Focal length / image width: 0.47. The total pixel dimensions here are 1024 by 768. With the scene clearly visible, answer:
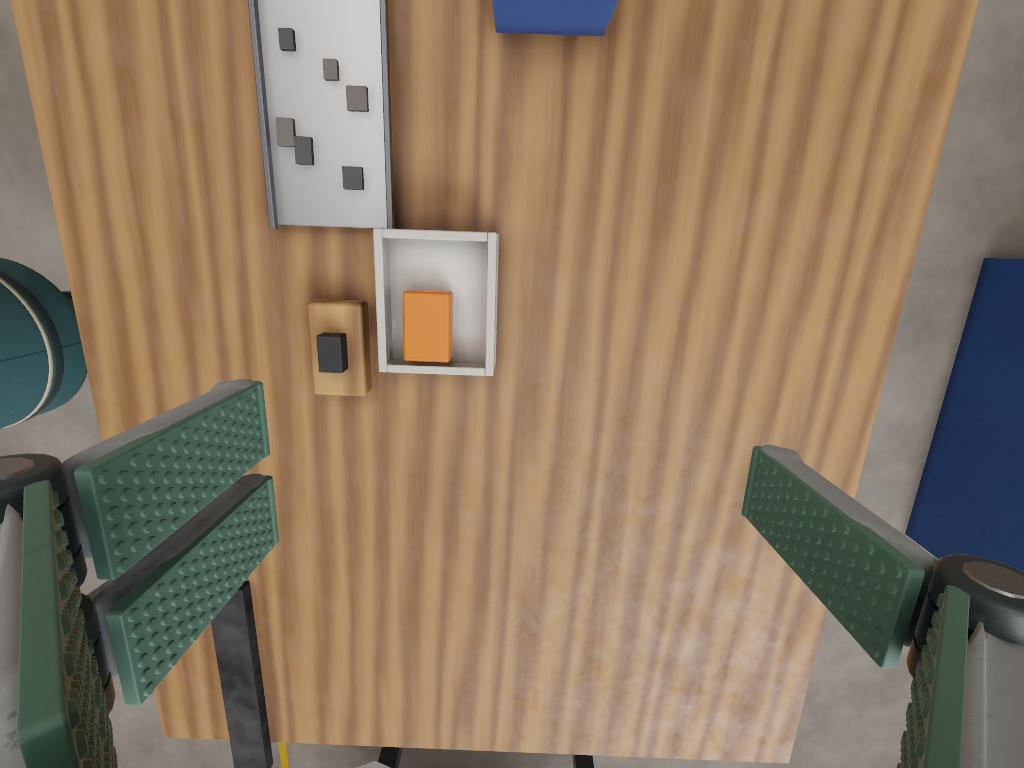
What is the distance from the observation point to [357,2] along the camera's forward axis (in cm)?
58.0

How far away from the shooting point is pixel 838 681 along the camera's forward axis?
6.061 feet

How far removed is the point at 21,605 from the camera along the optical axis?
6.3 centimetres

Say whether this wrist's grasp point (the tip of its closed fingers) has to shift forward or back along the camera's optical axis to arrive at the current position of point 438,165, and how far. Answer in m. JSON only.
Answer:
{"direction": "forward", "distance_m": 0.468}

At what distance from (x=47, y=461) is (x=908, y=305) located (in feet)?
6.151

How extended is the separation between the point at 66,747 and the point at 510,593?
0.829 metres

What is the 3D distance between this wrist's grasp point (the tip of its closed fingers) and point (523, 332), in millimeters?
536

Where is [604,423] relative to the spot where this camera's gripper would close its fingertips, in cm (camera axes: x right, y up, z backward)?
(13.7, -2.8, -56.1)

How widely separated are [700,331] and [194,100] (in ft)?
2.369

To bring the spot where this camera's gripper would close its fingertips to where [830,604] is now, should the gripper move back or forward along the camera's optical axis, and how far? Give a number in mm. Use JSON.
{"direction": "back", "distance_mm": 44}

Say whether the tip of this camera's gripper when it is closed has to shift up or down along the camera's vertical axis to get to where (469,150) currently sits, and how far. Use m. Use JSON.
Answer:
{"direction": "up", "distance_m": 0.329}

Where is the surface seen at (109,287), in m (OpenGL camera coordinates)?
(-0.558, 0.134, -0.691)

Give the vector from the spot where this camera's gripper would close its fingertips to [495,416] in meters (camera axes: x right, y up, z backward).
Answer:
(-0.024, -0.017, -0.561)

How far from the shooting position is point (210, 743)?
6.501ft

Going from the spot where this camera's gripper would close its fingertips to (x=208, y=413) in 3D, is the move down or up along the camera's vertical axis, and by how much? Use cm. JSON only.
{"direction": "up", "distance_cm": 2.3}

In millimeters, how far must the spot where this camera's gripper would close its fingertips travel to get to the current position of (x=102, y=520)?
109

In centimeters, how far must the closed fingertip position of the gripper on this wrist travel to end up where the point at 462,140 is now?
57.5

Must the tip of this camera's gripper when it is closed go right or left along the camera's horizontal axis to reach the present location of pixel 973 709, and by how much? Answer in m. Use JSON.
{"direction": "right", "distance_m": 0.068}

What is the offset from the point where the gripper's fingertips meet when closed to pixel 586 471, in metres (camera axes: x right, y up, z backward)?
(0.114, -0.102, -0.583)

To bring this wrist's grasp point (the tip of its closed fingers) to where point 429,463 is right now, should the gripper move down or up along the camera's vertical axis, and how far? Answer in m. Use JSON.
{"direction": "down", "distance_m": 0.090}
